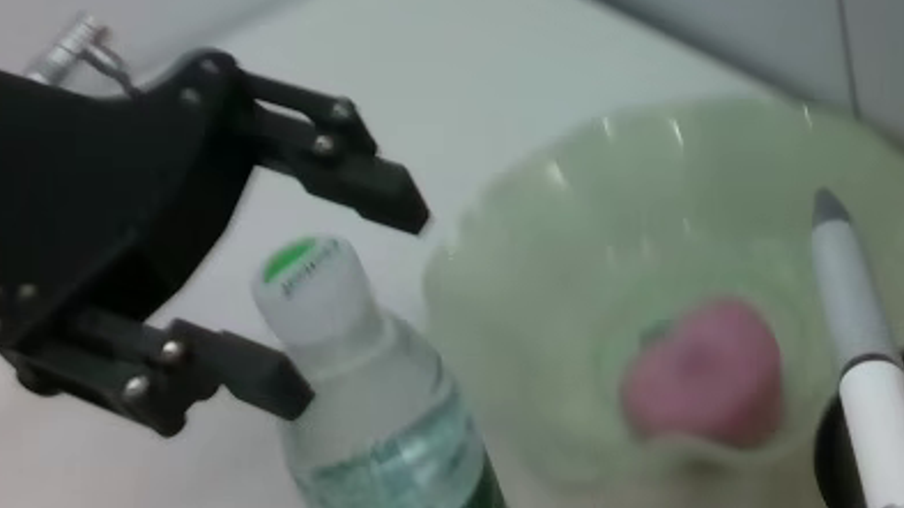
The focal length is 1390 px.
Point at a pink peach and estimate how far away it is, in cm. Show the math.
Pixel: (700, 368)
Endpoints: (624, 373), (783, 373)
Size in pixels = 783 - 624 = 159 px
Actual size ≈ 6.1 cm
Depth = focal length × actual size / size in pixels = 1390 × 6.1 / 159 = 53.3 cm
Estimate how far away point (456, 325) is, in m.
0.589
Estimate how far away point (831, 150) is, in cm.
61.8
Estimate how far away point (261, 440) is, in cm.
61.2
